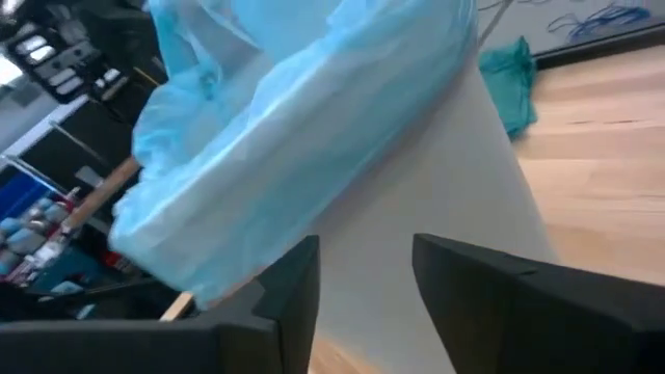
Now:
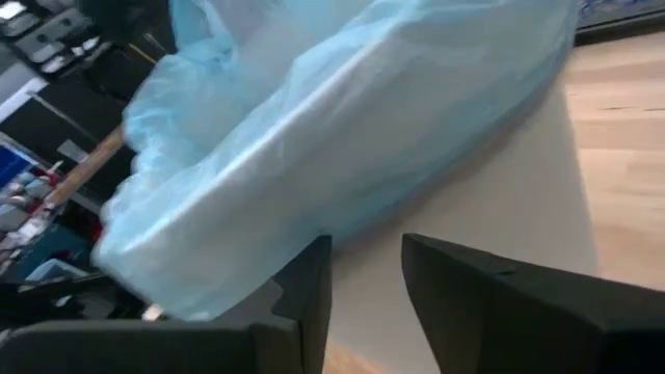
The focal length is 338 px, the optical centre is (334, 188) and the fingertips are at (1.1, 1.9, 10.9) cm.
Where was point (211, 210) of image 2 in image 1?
[202, 194]
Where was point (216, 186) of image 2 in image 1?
[205, 172]
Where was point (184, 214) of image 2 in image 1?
[181, 196]
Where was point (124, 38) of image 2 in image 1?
[127, 65]
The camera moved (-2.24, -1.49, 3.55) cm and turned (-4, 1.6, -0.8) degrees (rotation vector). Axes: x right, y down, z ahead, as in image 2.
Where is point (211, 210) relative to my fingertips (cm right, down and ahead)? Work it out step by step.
In image 1: (202, 194)
Lens distortion: small
Without the rotation = (202, 194) rotated by (4, -1.6, 0.8) degrees = (191, 168)
Disparity in y = 168 - 210 = -42 px
Pixels from centre = 168 - 188 = -20 px
Depth = (focal length · move down - pixels from centre · move ahead) / disparity = (338 · (-1.49) - (-20) · 3.55) / (-42) = (-503.62 - (-71)) / (-42) = -432.62 / (-42) = 10.3 cm
Right of the camera = (x - centre x) · depth / focal length = (211 - 334) · 10.3 / 338 = -3.7 cm
Down from the camera = (y - centre y) · depth / focal length = (210 - 188) · 10.3 / 338 = 0.7 cm
Offset = (right, down, depth) - fingertips = (-3.7, 0.7, 10.3) - (1.1, 1.9, 10.9) = (-4.8, -1.2, -0.6) cm
Between the fingers? maybe
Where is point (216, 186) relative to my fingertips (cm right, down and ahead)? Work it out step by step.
In image 1: (205, 172)
Lens distortion: small
Without the rotation = (205, 172) rotated by (4, -1.6, 0.8) degrees = (194, 146)
Disparity in y = 146 - 186 = -40 px
Pixels from centre = 146 - 188 = -42 px
Depth = (focal length · move down - pixels from centre · move ahead) / disparity = (338 · (-1.49) - (-42) · 3.55) / (-40) = (-503.62 - (-149.1)) / (-40) = -354.52 / (-40) = 8.9 cm
Right of the camera = (x - centre x) · depth / focal length = (216 - 334) · 8.9 / 338 = -3.1 cm
Down from the camera = (y - centre y) · depth / focal length = (186 - 188) · 8.9 / 338 = -0.1 cm
Offset = (right, down, depth) - fingertips = (-3.1, -0.1, 8.9) - (1.1, 1.9, 10.9) = (-4.2, -2.0, -2.0) cm
Between the fingers? no
